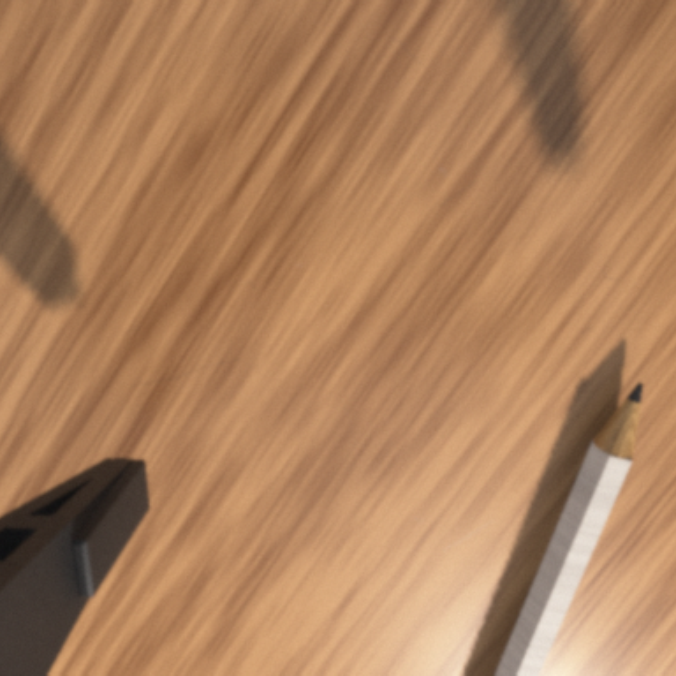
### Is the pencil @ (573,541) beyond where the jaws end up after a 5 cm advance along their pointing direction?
nope

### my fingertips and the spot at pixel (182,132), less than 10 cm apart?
yep

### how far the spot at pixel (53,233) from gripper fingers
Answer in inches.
It measures 3 in.

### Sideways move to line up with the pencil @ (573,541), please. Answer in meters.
Approximately 0.03 m to the right.

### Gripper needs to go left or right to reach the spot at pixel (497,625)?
Right for the spot at pixel (497,625).

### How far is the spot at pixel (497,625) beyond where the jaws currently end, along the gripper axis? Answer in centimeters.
3 cm or so.

